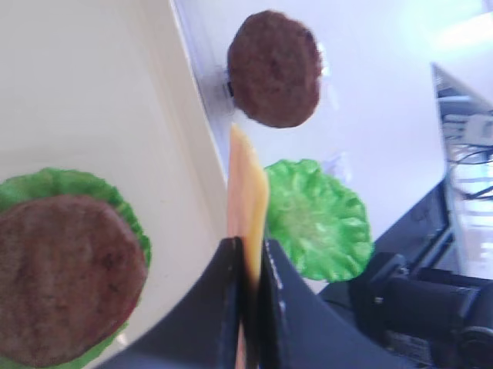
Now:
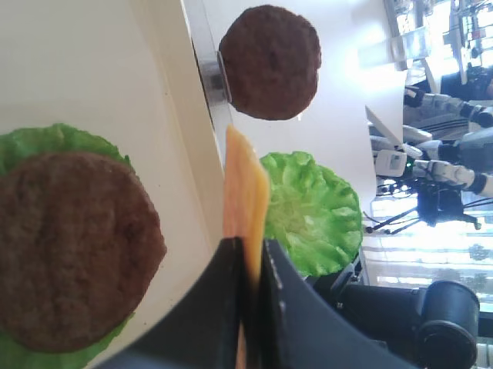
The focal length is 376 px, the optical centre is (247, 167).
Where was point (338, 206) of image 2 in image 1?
[347, 216]
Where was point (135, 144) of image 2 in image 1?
[135, 164]
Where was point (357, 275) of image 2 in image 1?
[406, 267]
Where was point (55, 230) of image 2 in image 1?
[32, 268]
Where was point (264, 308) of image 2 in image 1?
on the gripper
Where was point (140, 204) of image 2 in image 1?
[117, 236]
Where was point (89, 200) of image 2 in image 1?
[64, 239]
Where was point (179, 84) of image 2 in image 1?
[179, 100]
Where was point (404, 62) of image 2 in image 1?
out of view
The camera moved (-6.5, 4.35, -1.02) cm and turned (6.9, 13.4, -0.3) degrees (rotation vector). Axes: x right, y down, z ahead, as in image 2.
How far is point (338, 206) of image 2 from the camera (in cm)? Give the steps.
Match in image 1: (347, 216)
Lens distortion: small
With the camera's turn undone = (347, 216) rotated by (-6.9, -13.4, 0.3) degrees = (258, 261)
Shift in x = 258 - 338 = -80 px
Pixels from centre = 258 - 247 = 11 px
Depth = (focal length * move right - pixels from centre * move ahead) / shift = (376 * (-6.5) - 11 * (-1.02)) / (-80) = (-2444 - (-11.22)) / (-80) = -2432.78 / (-80) = 30.4 cm
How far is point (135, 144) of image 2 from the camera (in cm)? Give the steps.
Match in image 1: (135, 164)
Lens distortion: small
With the camera's turn undone = (135, 164) rotated by (-6.9, -13.4, 0.3) degrees = (29, 211)
Shift in x = 29 - 135 = -106 px
Pixels from centre = 29 - 247 = -218 px
Depth = (focal length * move right - pixels from centre * move ahead) / shift = (376 * (-6.5) - (-218) * (-1.02)) / (-106) = (-2444 - 222.36) / (-106) = -2666.36 / (-106) = 25.2 cm
